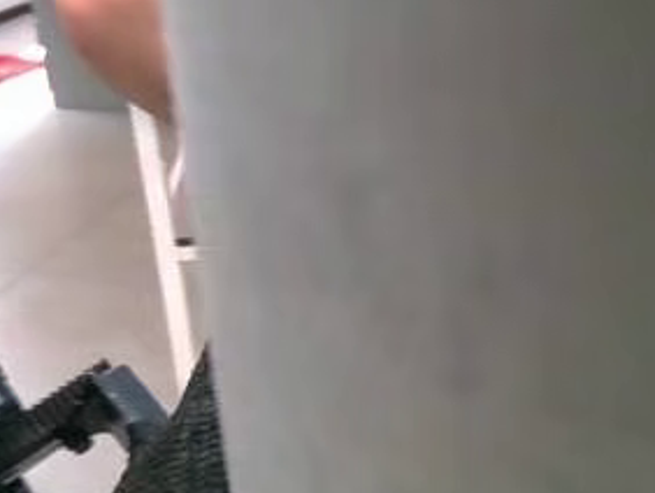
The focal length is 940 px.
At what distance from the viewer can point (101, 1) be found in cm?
80.4

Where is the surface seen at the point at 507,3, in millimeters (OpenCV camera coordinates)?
(9, -12, 44)

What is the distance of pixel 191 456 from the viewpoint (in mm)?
73

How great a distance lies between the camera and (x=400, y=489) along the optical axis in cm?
5.7

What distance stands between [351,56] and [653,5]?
0.015 m

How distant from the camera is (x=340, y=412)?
58 mm

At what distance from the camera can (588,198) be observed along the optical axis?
0.152 feet

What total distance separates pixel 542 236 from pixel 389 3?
14mm

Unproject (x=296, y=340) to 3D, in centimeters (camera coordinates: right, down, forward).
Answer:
(-0.2, 0.6, 5.8)

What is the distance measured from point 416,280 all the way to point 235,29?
17mm

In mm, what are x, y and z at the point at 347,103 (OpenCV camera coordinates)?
(1, -8, 50)

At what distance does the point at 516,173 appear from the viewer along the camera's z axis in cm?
4.7

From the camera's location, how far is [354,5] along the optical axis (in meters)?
0.047

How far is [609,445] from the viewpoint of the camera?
0.169ft

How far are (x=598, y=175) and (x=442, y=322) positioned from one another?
0.012m

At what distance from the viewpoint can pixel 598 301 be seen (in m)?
0.048
